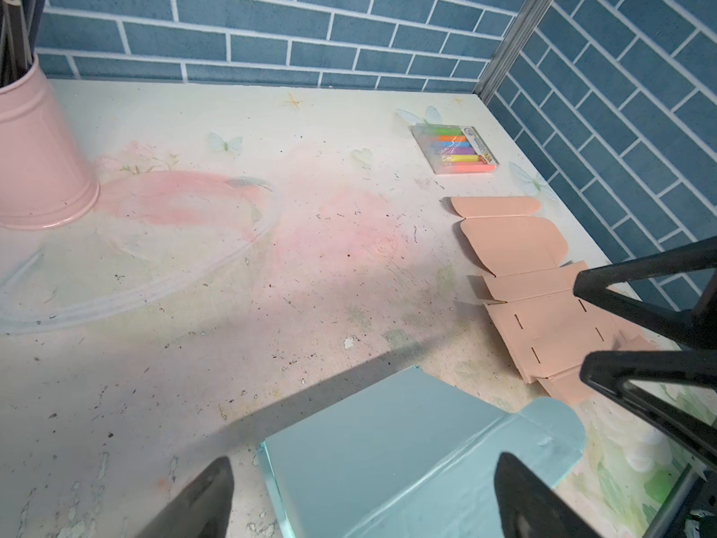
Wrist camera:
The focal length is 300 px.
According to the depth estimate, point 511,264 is 463mm from the camera.
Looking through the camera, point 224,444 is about 240mm away.
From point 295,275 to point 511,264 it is 331mm.
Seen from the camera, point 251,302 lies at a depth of 310mm.
